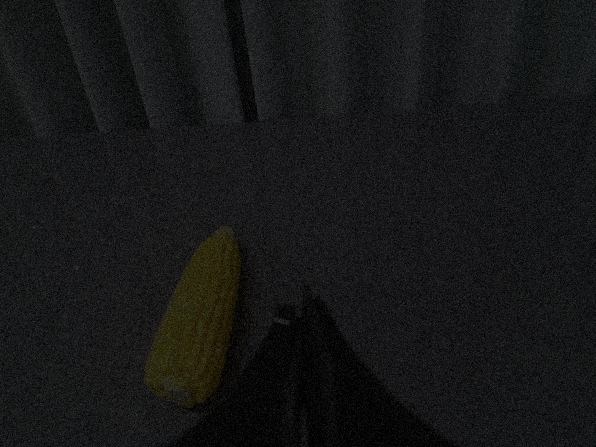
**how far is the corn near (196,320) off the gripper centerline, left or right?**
Left: 0.073 metres

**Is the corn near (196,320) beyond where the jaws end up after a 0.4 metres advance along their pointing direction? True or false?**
False

